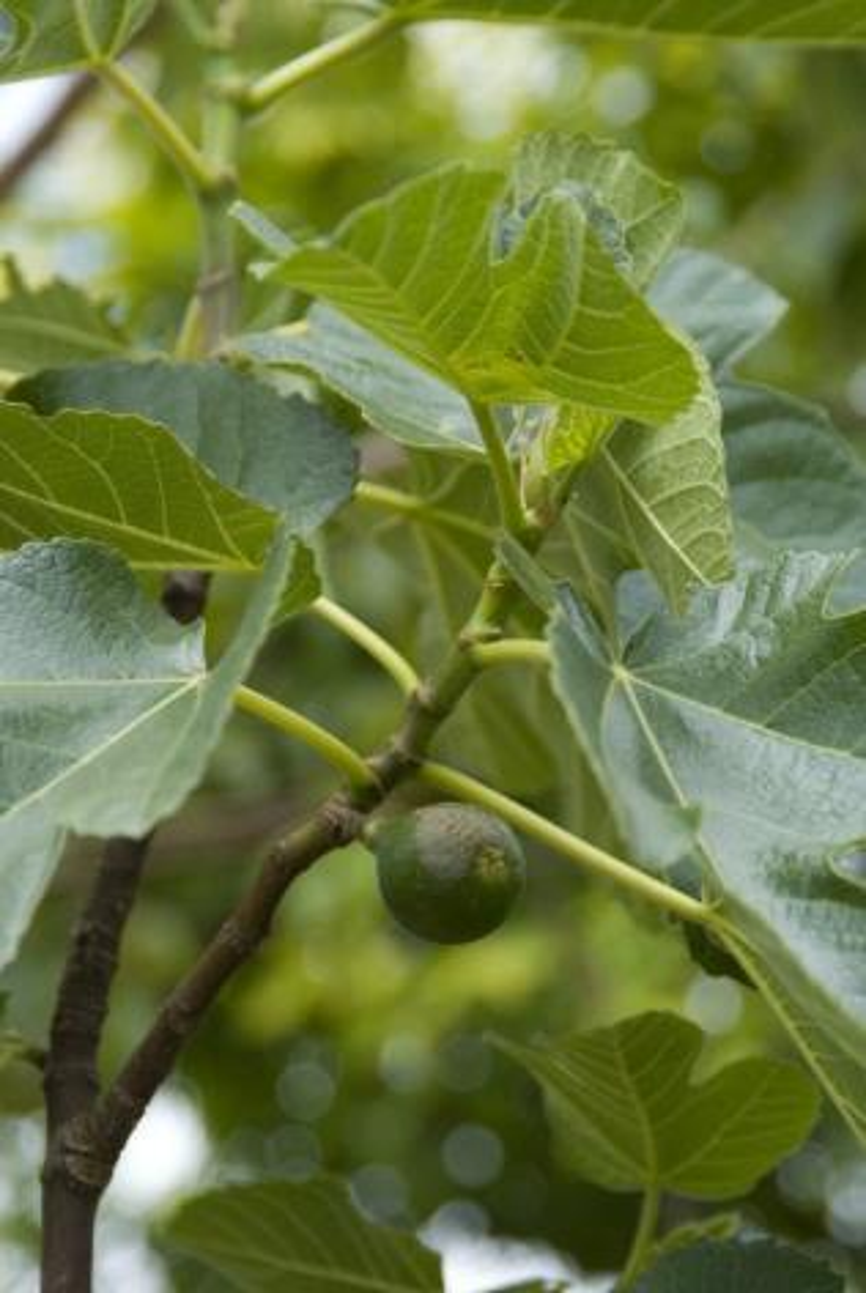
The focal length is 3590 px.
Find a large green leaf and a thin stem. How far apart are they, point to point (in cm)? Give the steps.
Large green leaf: pixel (497, 297), depth: about 79.4 cm
Thin stem: pixel (568, 845), depth: about 83.6 cm
Gap in the image plane: about 12.5 cm
Depth gap = 83.6 - 79.4 = 4.2 cm
Total distance = sqrt(gap in the image plane^2 + depth gap^2) = sqrt(12.5^2 + 4.2^2) = 13.2 cm
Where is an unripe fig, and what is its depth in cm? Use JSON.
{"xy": [448, 869], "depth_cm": 83.4}
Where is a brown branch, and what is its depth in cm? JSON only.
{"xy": [269, 897], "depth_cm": 86.7}
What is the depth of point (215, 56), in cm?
110.7
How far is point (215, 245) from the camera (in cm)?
106.8
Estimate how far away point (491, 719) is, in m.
1.13
